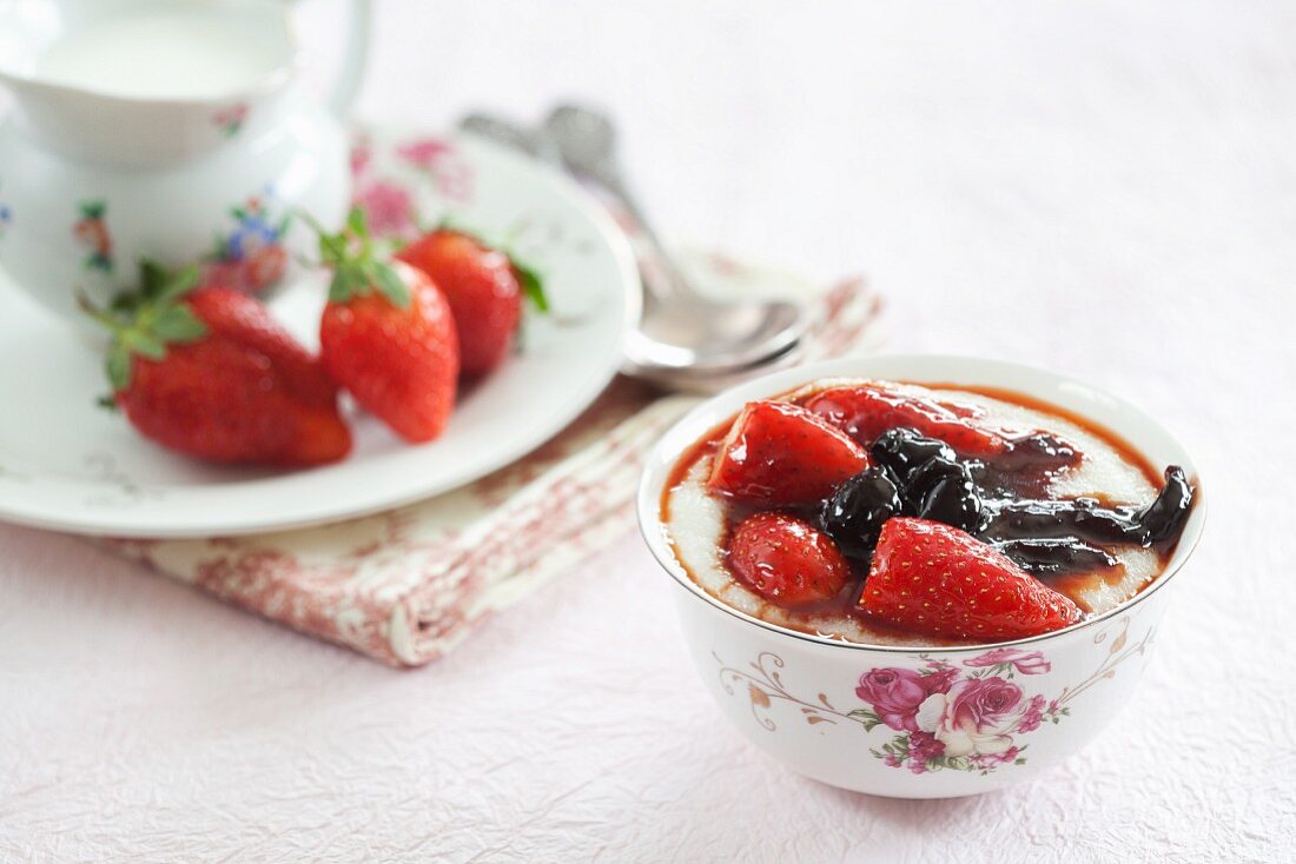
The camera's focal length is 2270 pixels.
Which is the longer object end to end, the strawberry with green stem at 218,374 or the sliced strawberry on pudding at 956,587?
The strawberry with green stem.

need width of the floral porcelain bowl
I'd put it at 9.2 centimeters.

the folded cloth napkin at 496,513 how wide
Looks like 14.9 centimeters.

